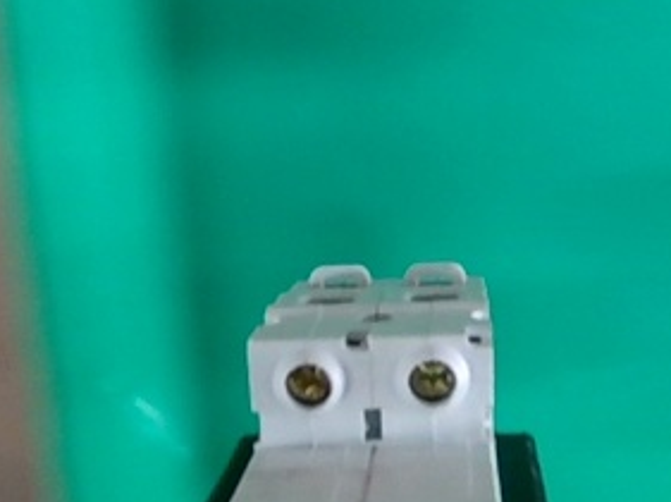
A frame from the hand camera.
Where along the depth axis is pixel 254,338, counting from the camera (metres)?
0.144 metres

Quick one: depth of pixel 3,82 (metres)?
0.232 metres

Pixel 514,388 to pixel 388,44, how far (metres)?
0.099 metres

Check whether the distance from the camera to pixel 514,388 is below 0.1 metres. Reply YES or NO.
NO

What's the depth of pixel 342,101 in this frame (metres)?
0.228 metres

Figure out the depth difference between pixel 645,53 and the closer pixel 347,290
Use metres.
0.048 metres

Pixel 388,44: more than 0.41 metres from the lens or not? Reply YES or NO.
NO

